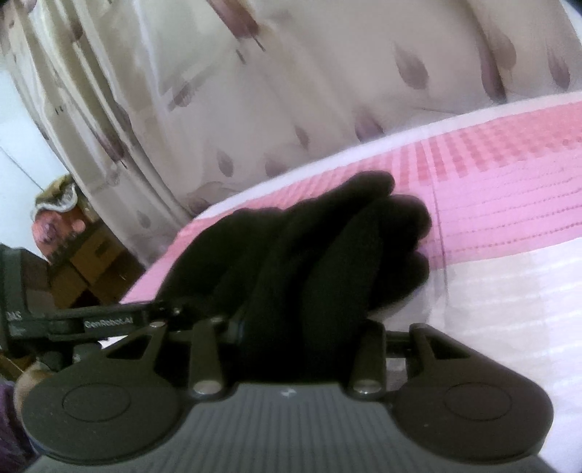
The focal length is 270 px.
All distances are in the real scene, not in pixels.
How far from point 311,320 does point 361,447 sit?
49 mm

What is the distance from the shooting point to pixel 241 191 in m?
0.735

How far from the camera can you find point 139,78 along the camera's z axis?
1.790 feet

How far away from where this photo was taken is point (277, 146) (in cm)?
60.4

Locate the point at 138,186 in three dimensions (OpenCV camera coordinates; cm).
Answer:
(-47.1, -17.2, 75.2)

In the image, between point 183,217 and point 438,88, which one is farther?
point 183,217

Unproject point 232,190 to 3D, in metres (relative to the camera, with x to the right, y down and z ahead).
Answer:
(-0.159, -0.142, 0.748)

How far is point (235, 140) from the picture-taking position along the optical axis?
633mm

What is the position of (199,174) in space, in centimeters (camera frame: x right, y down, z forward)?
(-25.1, -19.0, 72.7)

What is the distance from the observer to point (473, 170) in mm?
240

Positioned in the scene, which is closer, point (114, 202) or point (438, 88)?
point (438, 88)

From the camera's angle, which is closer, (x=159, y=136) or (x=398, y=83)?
(x=398, y=83)

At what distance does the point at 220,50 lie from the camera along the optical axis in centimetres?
47.6

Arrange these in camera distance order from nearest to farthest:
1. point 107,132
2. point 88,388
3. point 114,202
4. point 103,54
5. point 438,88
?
point 88,388
point 438,88
point 103,54
point 107,132
point 114,202

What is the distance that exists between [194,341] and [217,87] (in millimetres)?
624

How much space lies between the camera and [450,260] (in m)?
0.174

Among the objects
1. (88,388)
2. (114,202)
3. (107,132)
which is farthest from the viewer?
(114,202)

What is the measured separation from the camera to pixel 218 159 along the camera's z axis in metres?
0.690

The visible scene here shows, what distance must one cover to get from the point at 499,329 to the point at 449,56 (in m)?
0.462

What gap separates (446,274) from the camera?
16.6 centimetres

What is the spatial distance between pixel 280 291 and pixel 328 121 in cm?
49.4

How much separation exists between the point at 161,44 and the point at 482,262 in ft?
2.499

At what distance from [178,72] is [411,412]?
0.738m
